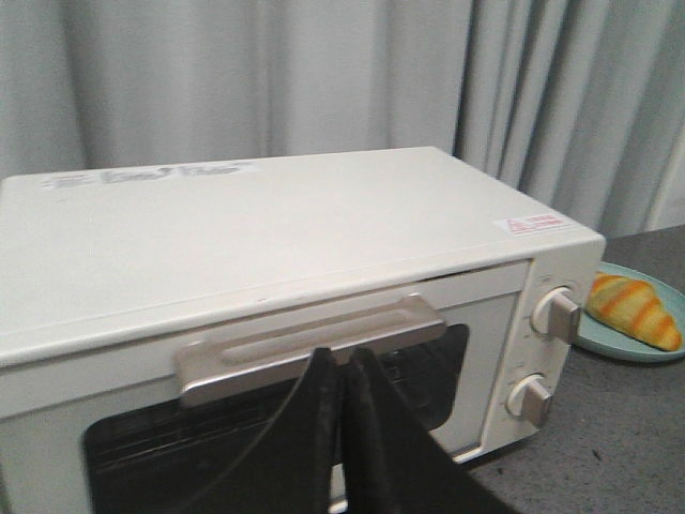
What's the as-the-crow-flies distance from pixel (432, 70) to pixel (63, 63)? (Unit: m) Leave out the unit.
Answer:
0.362
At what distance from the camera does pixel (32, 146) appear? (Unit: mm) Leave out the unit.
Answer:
420
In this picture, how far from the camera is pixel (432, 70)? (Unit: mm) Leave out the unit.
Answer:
584
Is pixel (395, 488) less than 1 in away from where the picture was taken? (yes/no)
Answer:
No.
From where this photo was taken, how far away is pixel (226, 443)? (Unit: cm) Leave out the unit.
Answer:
29.6
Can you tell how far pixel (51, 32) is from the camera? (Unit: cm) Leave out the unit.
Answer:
41.6
